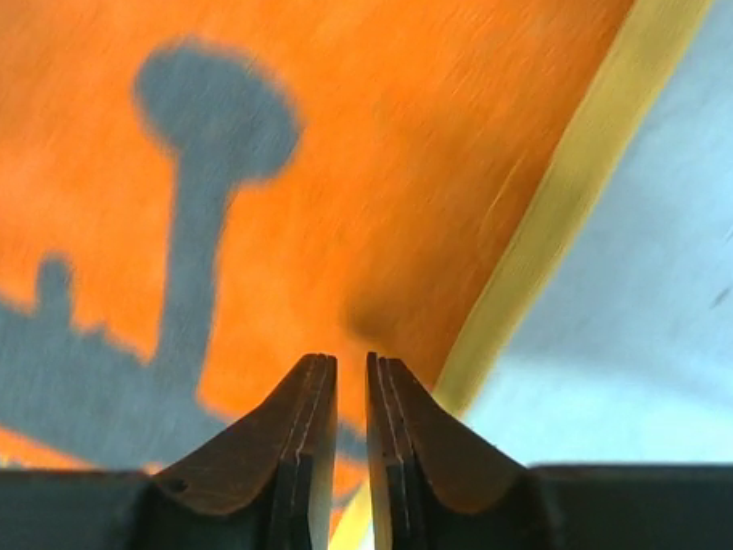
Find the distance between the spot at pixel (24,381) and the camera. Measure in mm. about 219 millimeters
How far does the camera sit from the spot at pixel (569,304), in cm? about 14.5 centimeters
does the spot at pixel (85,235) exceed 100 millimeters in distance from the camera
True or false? true
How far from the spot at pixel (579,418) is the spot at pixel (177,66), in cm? about 12.9 centimeters
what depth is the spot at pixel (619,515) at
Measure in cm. about 3.1 centimeters
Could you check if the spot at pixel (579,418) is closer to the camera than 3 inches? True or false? false
